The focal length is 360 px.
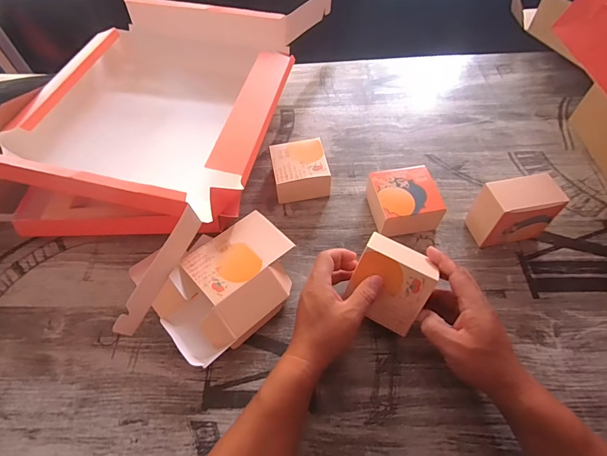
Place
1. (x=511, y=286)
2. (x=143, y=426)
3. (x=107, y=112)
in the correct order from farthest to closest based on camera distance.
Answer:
1. (x=107, y=112)
2. (x=511, y=286)
3. (x=143, y=426)

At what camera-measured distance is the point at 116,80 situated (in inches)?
27.30

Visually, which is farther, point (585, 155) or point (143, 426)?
point (585, 155)

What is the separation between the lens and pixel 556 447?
1.132 ft

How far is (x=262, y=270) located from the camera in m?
0.464

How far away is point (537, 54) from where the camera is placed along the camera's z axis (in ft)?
2.507

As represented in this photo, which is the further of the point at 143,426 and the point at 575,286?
the point at 575,286

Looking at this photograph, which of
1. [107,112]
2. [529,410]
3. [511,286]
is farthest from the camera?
[107,112]

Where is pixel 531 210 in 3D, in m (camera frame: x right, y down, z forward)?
(0.285, -0.022, 0.468)

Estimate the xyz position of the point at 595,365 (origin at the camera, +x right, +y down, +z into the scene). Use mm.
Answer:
(341, 161, 446)

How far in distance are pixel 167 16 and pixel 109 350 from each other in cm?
63.6

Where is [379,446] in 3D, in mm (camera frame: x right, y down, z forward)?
(82, 238, 404)

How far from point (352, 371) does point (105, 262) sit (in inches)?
15.55

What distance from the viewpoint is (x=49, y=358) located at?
46.1 cm

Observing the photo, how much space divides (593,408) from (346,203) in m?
0.382

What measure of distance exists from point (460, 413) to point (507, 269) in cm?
20.7

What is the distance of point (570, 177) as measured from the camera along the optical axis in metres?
0.600

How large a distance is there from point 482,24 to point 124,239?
50.39 inches

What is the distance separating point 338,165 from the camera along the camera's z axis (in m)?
0.627

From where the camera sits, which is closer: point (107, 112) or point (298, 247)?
point (298, 247)

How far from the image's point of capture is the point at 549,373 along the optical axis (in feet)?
1.449

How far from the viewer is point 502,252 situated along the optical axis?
529 millimetres

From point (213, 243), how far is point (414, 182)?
30.3 centimetres
